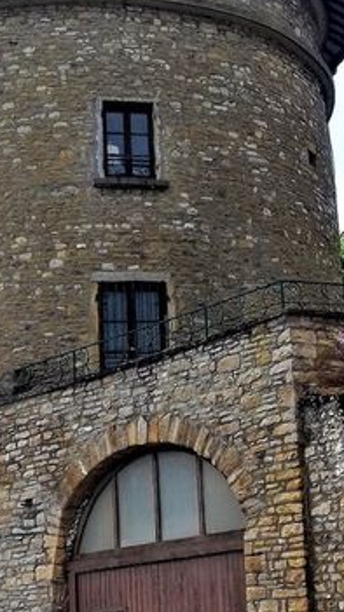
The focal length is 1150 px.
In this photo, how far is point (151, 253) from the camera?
17.9 m

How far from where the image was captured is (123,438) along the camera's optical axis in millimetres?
14377

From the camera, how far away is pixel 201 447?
13.5 m

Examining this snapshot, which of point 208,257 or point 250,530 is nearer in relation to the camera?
point 250,530

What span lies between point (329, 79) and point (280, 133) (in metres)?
3.04

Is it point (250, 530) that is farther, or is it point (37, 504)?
point (37, 504)

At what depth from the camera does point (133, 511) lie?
1458cm

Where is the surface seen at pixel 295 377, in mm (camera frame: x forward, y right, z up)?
(12744, 1383, -800)

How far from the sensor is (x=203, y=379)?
44.9 ft

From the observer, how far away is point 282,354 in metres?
12.9

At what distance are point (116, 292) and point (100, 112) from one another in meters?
2.96

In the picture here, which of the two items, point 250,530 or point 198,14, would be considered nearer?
point 250,530

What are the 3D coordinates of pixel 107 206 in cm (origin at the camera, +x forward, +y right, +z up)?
(1804, -101, 155)

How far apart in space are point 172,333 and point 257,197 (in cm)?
295

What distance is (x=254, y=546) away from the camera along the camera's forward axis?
41.6ft

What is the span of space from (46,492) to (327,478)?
4.66 metres

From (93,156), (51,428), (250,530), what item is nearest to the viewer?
(250,530)

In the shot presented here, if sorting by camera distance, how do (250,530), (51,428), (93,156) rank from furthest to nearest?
(93,156), (51,428), (250,530)

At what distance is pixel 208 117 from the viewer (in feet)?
62.0

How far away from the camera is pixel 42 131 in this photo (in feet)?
60.2

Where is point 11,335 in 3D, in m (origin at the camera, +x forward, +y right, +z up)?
(17.43, -2.44, -0.45)

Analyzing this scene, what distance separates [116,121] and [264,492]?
806 centimetres

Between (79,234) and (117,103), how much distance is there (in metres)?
2.35
